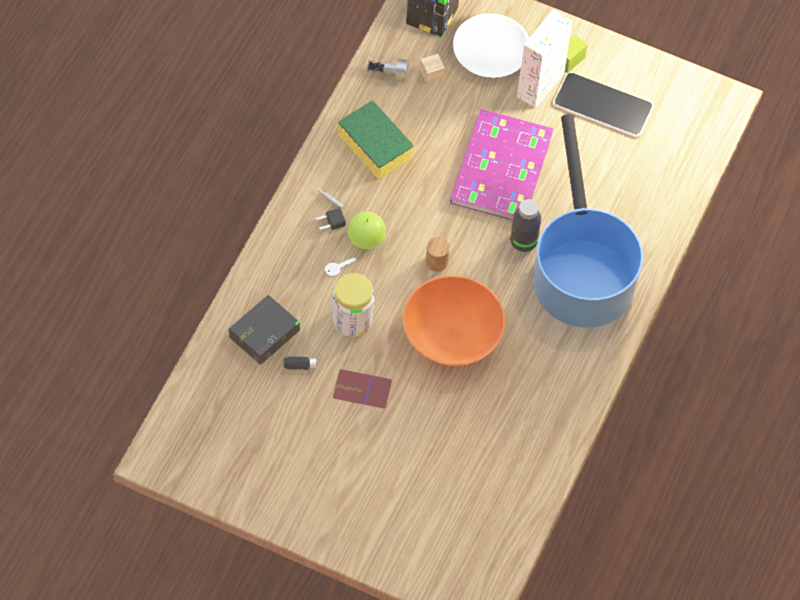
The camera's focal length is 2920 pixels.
Query: Is it more than 6 m from the camera to the box at (x=264, y=329)? Answer yes or no.
Result: no
Query: Is it more than 2 m from the camera to the bowl at (x=453, y=320)? Answer yes or no.
Result: yes
Query: Is it more than 10 m from the camera to the plug at (x=333, y=219)? Answer yes or no.
Result: no
Query: Is it more than 3.1 m from the camera to the sponge at (x=375, y=139)? Answer yes or no.
Result: yes
Query: Is it more than 9.4 m from the camera to point (x=557, y=225)? Answer yes or no.
Result: no
Query: Is it more than 2 m from the camera to point (x=482, y=349)? Answer yes or no.
Result: yes
